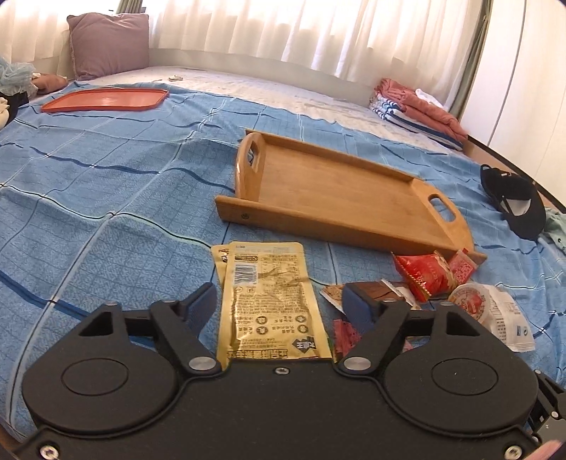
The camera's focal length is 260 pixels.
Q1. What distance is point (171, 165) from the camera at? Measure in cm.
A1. around 31.5 centimetres

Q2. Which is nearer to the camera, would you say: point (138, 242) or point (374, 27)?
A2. point (138, 242)

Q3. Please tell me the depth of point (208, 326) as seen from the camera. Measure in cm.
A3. around 16.3 centimetres

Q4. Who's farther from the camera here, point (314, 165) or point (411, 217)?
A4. point (314, 165)

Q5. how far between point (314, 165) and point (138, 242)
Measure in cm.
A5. around 31.3 centimetres

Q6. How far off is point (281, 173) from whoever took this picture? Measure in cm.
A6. around 37.3 centimetres

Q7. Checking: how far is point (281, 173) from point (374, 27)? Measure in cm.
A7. around 161.2 centimetres

